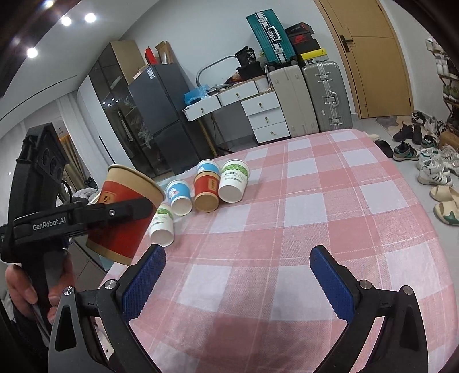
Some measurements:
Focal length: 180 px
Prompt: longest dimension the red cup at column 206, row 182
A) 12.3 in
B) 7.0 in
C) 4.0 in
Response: C) 4.0 in

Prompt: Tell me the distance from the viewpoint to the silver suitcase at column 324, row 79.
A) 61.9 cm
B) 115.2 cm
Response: B) 115.2 cm

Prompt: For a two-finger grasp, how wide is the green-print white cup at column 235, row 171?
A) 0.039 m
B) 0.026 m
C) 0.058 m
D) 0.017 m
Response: C) 0.058 m

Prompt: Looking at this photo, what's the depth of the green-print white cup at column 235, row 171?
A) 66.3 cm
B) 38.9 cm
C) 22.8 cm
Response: B) 38.9 cm

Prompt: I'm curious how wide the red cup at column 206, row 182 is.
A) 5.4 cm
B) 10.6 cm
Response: A) 5.4 cm

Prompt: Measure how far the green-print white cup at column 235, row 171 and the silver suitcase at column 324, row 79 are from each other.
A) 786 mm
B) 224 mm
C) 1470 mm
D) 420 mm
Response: C) 1470 mm

